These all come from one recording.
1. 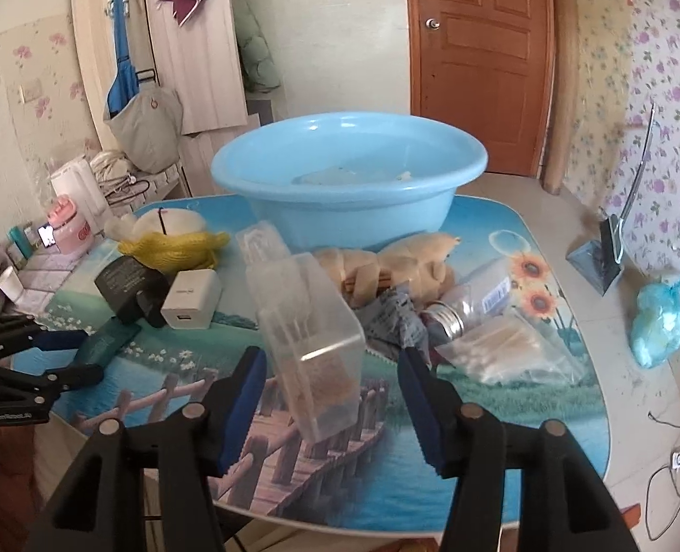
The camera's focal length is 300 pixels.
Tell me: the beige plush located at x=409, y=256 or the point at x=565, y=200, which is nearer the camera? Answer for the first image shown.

the beige plush located at x=409, y=256

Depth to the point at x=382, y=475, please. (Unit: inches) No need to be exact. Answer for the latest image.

5 in

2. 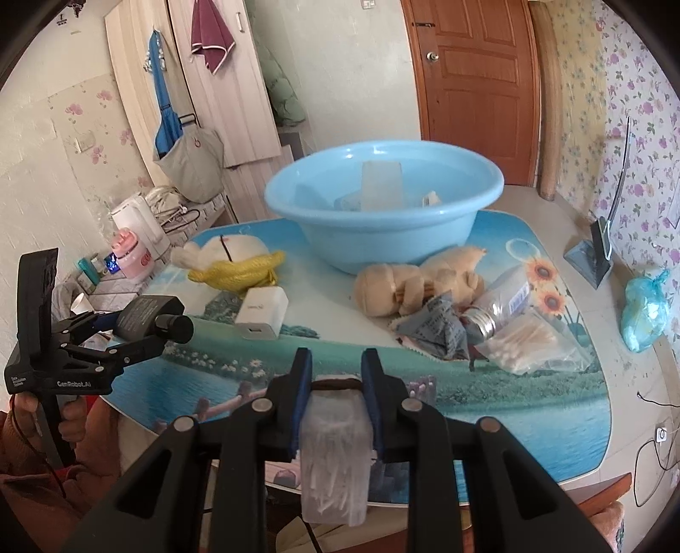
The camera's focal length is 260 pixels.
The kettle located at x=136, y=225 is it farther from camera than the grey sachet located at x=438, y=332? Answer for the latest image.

yes

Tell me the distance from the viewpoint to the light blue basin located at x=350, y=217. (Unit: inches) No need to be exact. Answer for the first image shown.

8 in

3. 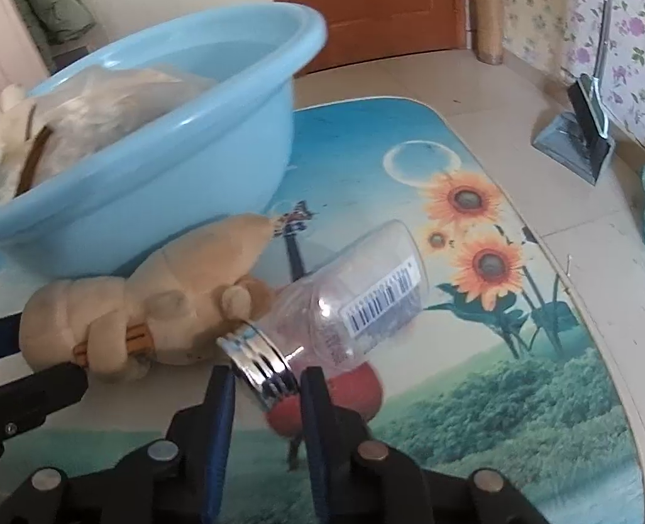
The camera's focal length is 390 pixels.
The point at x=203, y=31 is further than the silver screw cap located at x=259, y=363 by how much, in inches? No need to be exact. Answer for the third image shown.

5 in

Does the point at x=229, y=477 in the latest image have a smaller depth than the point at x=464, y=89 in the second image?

yes

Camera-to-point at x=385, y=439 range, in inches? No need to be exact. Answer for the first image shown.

6 in

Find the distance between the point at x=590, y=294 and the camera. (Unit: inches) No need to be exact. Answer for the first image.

35 in

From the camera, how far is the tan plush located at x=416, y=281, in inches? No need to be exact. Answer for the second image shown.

8 in

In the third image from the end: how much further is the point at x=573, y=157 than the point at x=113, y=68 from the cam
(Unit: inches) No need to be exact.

23 in

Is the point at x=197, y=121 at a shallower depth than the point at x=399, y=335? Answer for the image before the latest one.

no

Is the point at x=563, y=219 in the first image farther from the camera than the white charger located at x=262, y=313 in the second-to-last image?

yes

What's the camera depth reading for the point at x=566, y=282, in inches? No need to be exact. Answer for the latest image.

6 in

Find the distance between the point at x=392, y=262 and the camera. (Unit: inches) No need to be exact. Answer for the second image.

9 in

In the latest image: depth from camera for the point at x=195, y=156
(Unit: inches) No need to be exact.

5 in

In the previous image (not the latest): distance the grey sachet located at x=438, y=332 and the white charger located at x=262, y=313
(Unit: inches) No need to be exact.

6 in

